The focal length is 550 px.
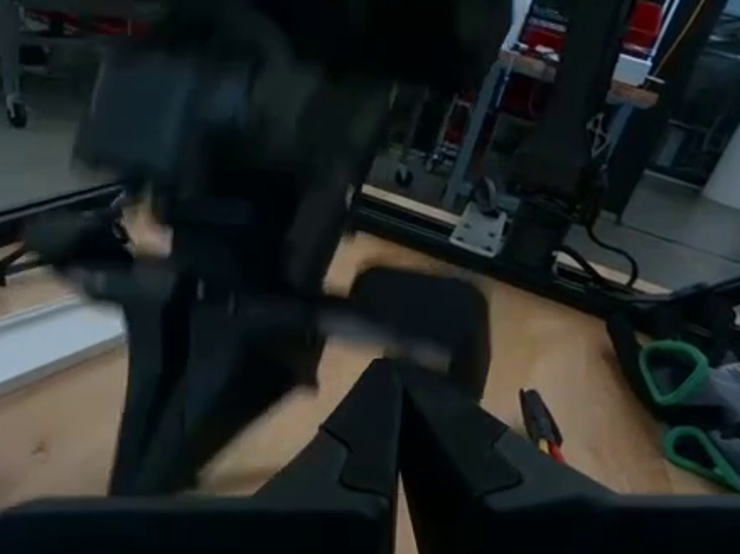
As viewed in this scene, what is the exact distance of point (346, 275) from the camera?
1.597ft

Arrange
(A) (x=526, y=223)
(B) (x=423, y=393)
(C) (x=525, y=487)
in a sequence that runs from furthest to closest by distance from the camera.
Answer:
1. (A) (x=526, y=223)
2. (B) (x=423, y=393)
3. (C) (x=525, y=487)

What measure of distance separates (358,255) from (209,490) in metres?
0.320

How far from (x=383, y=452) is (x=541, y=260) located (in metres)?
0.525

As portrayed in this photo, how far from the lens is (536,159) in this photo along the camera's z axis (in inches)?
19.90

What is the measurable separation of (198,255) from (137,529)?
15.8cm

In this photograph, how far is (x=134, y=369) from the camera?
0.177m

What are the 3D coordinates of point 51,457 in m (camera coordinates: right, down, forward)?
(-0.142, 0.080, 0.235)

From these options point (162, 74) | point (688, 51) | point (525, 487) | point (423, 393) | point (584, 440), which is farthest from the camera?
point (688, 51)

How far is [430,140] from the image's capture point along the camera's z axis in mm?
3584

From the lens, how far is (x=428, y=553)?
81 mm

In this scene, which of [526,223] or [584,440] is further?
[526,223]

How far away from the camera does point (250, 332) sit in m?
0.169

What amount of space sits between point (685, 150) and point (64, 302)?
5233mm

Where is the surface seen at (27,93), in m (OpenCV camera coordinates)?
(-2.075, -1.114, 3.238)

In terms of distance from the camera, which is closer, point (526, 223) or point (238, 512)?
point (238, 512)

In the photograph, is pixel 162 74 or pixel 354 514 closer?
pixel 354 514

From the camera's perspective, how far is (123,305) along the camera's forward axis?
0.183 meters

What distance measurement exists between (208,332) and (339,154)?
7.6cm

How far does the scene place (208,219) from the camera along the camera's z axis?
181mm

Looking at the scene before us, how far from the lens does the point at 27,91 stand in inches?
128.43

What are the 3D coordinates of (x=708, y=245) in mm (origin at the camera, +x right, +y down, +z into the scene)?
(2179, -205, 3566)

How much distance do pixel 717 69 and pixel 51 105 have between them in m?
4.813
